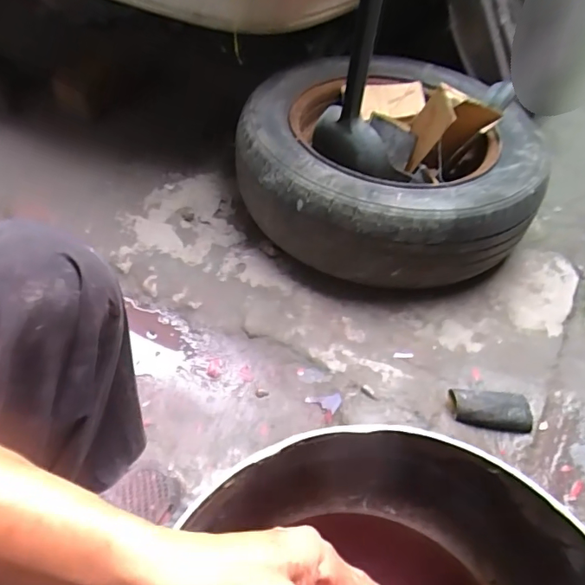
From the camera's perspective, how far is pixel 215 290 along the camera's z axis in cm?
89.0

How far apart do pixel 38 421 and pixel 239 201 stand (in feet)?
2.451

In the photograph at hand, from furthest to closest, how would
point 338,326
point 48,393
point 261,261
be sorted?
point 261,261 > point 338,326 > point 48,393

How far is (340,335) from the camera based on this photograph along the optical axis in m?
0.826

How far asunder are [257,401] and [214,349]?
0.393ft

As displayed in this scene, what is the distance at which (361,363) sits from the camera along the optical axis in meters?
0.787

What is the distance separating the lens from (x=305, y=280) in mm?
905

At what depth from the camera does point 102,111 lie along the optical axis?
1.300m

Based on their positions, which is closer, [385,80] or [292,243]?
[292,243]

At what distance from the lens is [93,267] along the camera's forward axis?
341 mm

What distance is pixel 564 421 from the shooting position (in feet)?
2.502

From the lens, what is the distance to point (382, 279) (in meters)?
0.856

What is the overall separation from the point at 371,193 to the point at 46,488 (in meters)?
0.633

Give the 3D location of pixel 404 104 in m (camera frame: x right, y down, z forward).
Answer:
(0.237, -0.398, 1.052)

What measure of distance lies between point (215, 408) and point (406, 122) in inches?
26.23

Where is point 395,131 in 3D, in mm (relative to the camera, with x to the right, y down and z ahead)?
(198, -310, 962)

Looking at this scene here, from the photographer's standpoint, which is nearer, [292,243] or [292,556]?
[292,556]

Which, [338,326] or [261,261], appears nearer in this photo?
[338,326]

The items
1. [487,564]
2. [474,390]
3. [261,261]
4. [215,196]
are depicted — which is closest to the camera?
[487,564]

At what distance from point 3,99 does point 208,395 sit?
3.250 ft

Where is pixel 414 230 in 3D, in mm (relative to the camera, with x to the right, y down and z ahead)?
(191, -96, 775)

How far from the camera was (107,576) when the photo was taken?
0.242 metres

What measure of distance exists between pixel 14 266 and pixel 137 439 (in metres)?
0.274
